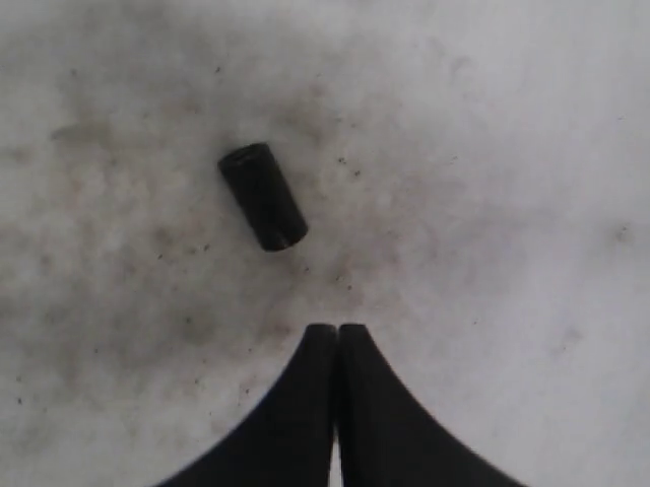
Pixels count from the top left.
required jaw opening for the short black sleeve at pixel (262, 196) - 0.02 m
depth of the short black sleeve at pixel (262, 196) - 0.16 m
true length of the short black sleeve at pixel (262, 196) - 0.04 m
